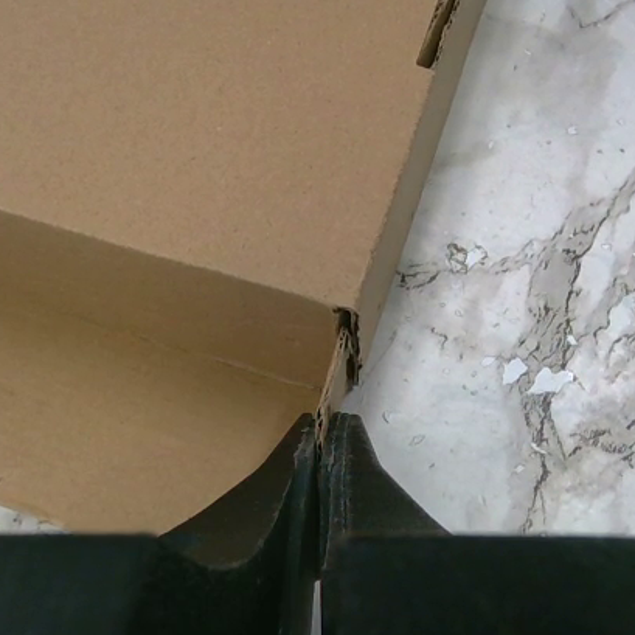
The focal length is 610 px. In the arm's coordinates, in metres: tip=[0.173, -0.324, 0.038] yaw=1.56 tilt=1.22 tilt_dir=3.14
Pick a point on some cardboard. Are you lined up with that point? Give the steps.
Cardboard: at (138, 188)
Where the gripper would land if lowered straight down: (327, 428)
Error right in the picture ≈ -0.036 m
Error up in the picture ≈ 0.043 m
Picture right, in the arm's axes = (cos(yaw), sin(yaw)) = (cos(1.56), sin(1.56)) = (0.011, 1.000)
Picture up, in the arm's axes = (-sin(yaw), cos(yaw)) = (-1.000, 0.011)
Move = error right × picture right + error up × picture up = -0.036 × (0.011, 1.000) + 0.043 × (-1.000, 0.011) = (-0.043, -0.036) m
New position = tip + move = (0.173, -0.324) + (-0.043, -0.036) = (0.130, -0.360) m
Length of the move = √((-0.043)² + (-0.036)²) = 0.056 m
Lined up (within 0.02 m)? 0.056 ≥ 0.02, so no
